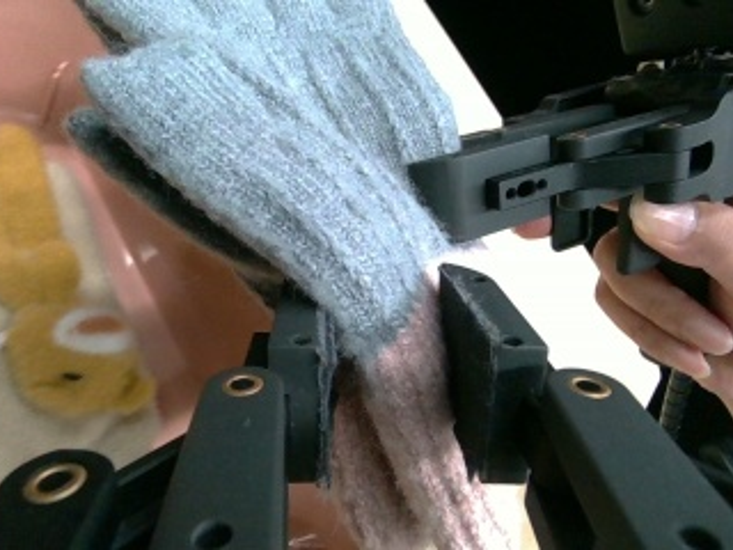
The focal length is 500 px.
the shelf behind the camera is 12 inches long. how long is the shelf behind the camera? 12 inches
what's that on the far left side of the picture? it's a fuzzy mustard-yellow animal design on a cream background.
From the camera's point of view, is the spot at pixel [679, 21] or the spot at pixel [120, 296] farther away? the spot at pixel [120, 296]
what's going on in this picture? black gripper jaws are around a fuzzy blue and pink ribbed knit item, while a hand on the right holds another black gripper-like device up to it.
